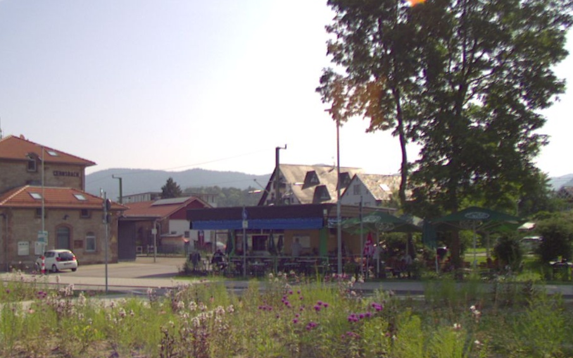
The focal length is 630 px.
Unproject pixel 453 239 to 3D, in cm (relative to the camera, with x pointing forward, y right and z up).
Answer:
(3290, 789, -295)

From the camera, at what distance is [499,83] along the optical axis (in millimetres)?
32288

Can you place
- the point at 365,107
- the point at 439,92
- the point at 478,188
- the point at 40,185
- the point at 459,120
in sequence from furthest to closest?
the point at 40,185 → the point at 365,107 → the point at 478,188 → the point at 439,92 → the point at 459,120

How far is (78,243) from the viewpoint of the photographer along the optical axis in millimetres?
45123

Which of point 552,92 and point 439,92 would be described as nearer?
point 439,92

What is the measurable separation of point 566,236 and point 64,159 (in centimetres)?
3655

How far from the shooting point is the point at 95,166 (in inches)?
2059

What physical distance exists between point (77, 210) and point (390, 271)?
25.7 meters

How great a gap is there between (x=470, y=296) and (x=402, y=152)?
70.7 ft

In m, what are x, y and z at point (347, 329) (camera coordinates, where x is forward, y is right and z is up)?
(10.27, 0.94, -2.34)

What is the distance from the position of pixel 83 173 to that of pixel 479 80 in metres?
33.4

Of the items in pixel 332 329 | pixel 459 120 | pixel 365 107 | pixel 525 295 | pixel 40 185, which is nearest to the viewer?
pixel 332 329

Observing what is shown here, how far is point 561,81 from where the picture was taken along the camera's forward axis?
97.1 ft

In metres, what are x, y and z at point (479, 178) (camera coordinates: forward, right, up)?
(27.13, 7.46, -0.06)

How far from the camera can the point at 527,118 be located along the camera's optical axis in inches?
1113

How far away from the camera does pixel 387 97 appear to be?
124 ft

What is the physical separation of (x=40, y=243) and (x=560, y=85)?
28368mm

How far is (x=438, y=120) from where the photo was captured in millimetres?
29262

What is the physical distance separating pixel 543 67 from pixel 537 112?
2817 mm

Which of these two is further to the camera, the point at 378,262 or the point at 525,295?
the point at 378,262

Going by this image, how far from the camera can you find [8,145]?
50357 mm

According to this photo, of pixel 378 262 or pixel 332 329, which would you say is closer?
pixel 332 329

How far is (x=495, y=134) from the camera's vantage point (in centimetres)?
2822
